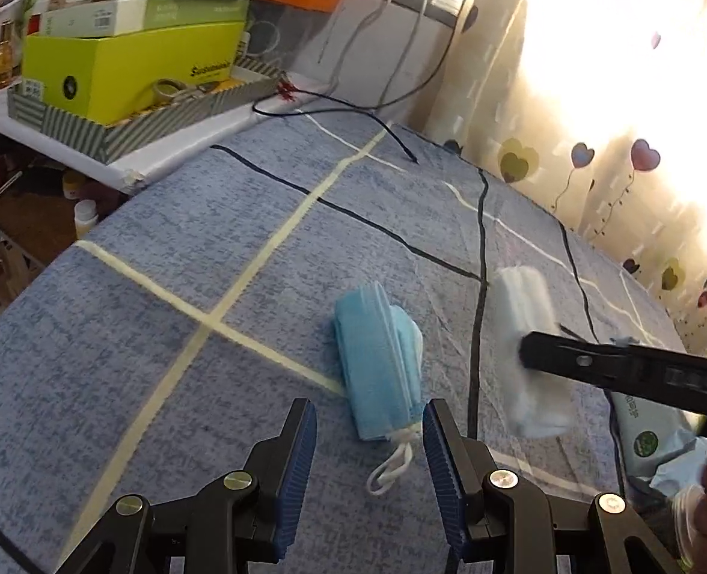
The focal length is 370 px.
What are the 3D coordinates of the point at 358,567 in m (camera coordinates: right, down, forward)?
(0.001, 0.122, 0.128)

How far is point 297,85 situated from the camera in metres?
0.557

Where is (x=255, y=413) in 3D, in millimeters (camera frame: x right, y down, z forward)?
(-47, 59, 164)

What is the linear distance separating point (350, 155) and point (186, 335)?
28.2 centimetres

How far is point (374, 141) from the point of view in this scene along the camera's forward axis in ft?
1.465

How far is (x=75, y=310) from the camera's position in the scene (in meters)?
0.157

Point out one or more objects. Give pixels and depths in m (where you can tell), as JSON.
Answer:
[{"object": "black cable", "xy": [373, 116]}, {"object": "yellow-green box", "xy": [128, 69], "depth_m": 0.263}, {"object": "white cloth", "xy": [525, 304], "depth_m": 0.190}, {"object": "side table", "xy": [98, 167], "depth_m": 0.254}, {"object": "folded blue face mask", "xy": [378, 360], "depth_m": 0.183}, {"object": "heart-pattern curtain", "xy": [639, 93], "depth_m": 0.444}]

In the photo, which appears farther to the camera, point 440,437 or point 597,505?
point 440,437

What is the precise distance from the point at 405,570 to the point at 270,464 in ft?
0.359

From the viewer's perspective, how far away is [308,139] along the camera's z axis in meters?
0.378

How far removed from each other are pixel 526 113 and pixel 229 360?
0.569m

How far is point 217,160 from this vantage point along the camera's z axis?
0.290 meters

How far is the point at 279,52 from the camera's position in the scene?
52.1 cm

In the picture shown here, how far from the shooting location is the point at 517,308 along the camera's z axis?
0.188 meters

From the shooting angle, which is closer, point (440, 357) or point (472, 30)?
point (440, 357)

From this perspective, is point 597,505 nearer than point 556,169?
Yes

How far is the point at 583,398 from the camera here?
0.265 m

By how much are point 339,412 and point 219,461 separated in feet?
0.218
